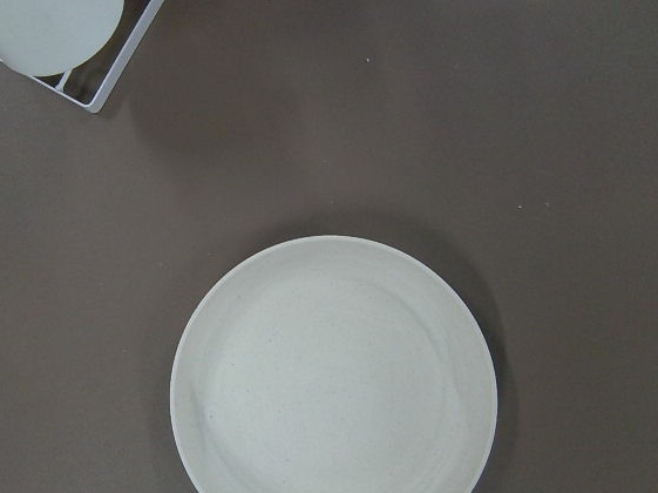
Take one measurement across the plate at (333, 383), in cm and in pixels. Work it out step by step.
Real size ≈ 20.1 cm
Edges: (171, 379), (494, 379)
Size in pixels = 494 − 171 = 323 px
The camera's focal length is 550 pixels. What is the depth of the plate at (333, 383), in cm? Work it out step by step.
Distance = focal length × real size / size in pixels = 550 × 20.1 / 323 = 34.2 cm
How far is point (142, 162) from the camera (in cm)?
37.7
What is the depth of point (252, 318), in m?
0.36
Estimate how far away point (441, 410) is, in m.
0.36
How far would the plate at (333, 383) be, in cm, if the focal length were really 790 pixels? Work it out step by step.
Distance = focal length × real size / size in pixels = 790 × 20.1 / 323 = 49.2 cm
